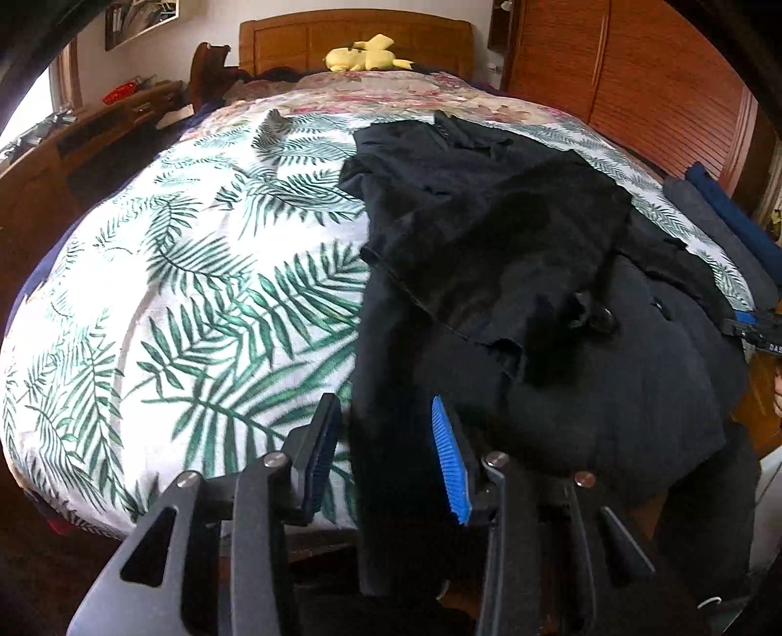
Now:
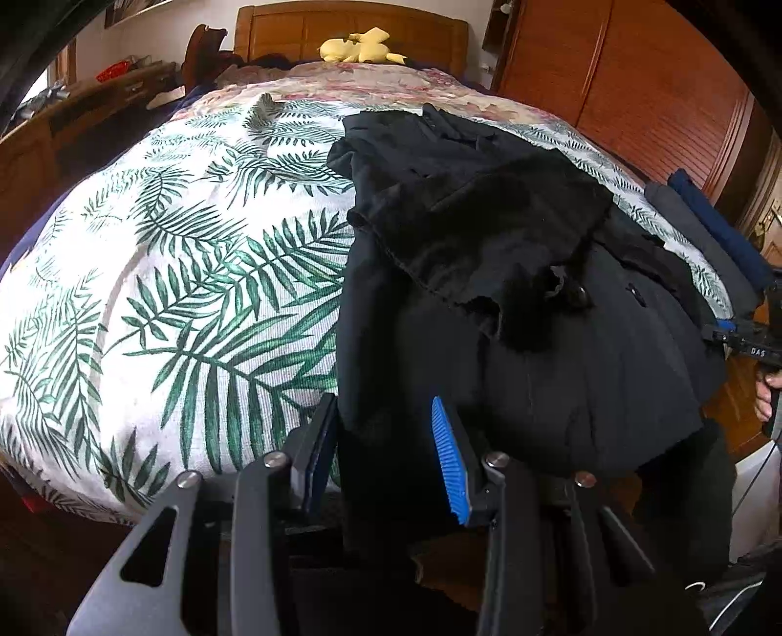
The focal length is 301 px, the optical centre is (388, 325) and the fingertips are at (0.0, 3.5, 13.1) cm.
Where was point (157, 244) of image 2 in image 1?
[168, 282]
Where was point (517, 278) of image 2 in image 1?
[540, 313]
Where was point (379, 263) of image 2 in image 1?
[395, 303]
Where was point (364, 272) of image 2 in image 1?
[380, 314]
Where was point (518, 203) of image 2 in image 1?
[538, 221]
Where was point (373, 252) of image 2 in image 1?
[388, 291]
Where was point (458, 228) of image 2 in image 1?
[476, 256]
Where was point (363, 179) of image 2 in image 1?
[375, 206]
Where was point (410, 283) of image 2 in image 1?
[429, 320]
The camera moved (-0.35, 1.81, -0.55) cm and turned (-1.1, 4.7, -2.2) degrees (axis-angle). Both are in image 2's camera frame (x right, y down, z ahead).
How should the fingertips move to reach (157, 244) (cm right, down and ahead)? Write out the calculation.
Same point in image 1: (168, 282)
Lens distortion: too large to triangulate
Depth by eye ≈ 16.8 cm
Right of the camera ≈ -17.1 cm
Down from the camera ≈ -5.9 cm
From the fingertips = (right, down, depth) - fingertips = (-17.1, -5.9, 16.8) - (0.0, 3.5, 13.1) = (-17.1, -9.4, 3.7) cm
Between the fingers? no
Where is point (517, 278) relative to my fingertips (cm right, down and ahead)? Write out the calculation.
Same point in image 1: (540, 313)
Lens distortion: too large to triangulate
Depth by eye ≈ 14.4 cm
Right of the camera ≈ 6.7 cm
Down from the camera ≈ -2.4 cm
From the fingertips = (right, down, depth) - fingertips = (6.7, -2.4, 14.4) - (0.0, 3.5, 13.1) = (6.7, -5.9, 1.3) cm
Between the fingers? no
